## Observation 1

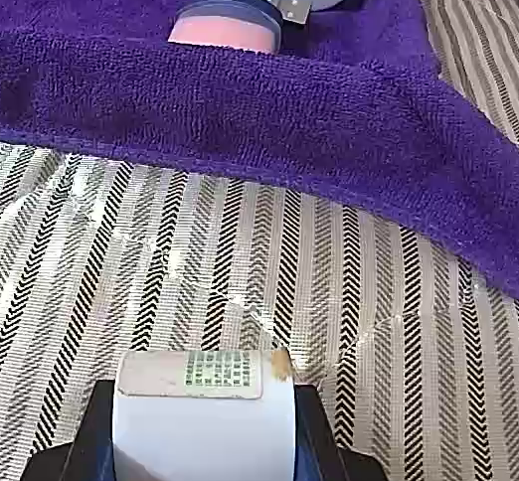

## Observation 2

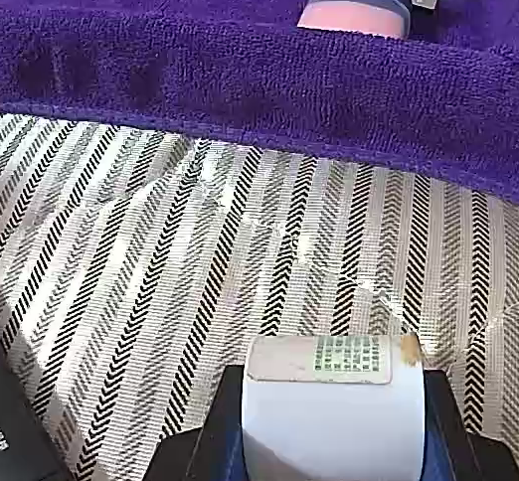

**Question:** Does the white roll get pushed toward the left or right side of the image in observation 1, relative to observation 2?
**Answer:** Left

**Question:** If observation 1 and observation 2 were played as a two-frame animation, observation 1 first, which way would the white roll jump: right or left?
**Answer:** Right

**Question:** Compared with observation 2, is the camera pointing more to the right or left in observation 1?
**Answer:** Right

